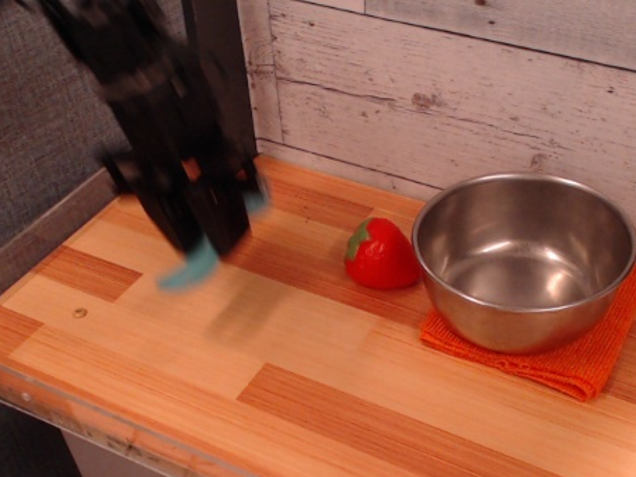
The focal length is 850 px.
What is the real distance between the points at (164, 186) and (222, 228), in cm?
4.0
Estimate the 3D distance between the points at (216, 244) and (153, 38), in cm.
11.1
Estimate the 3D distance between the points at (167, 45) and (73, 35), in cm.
4.8
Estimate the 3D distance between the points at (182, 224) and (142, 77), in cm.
9.4
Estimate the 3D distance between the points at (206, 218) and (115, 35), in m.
0.10
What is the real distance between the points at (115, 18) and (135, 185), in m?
0.10
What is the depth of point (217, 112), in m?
0.46
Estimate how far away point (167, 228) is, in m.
0.47
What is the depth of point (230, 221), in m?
0.47
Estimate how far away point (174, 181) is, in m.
0.46
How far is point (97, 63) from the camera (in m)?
0.40
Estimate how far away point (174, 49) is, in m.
0.42
